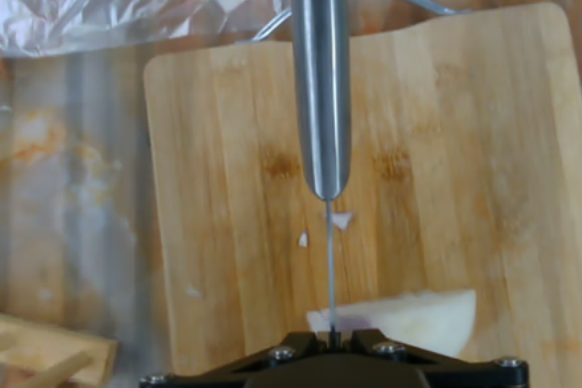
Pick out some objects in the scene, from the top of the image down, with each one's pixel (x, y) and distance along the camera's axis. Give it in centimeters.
- white onion piece: [340, 221], 32.4 cm
- white onion piece: [437, 323], 31.0 cm

